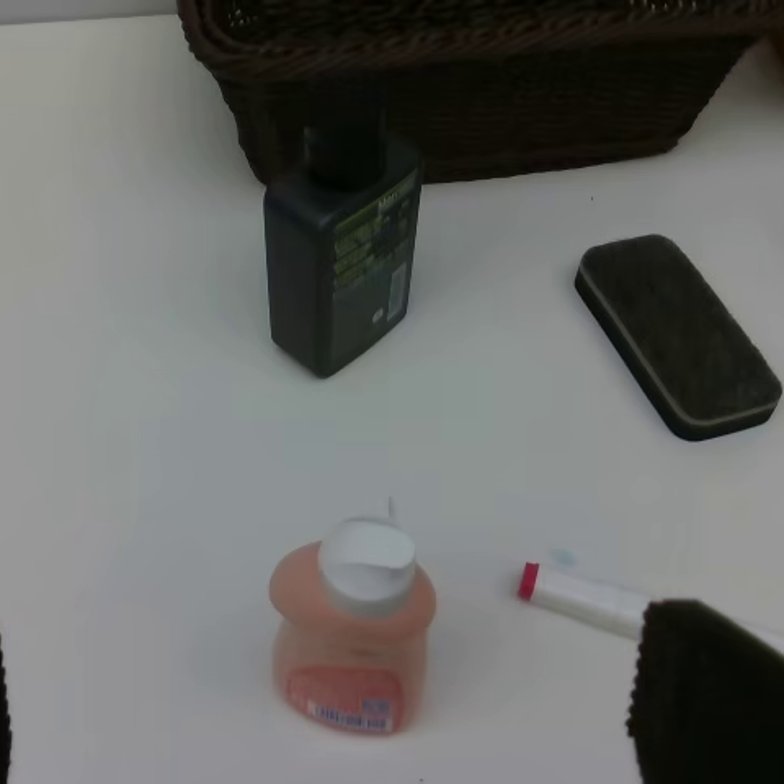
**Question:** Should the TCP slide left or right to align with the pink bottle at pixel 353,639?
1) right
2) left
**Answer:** 1) right

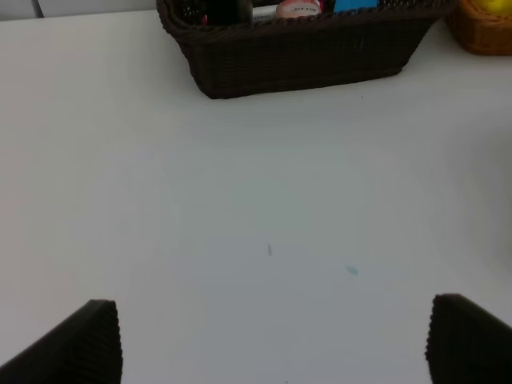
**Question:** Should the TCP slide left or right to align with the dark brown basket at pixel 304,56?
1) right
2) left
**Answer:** 1) right

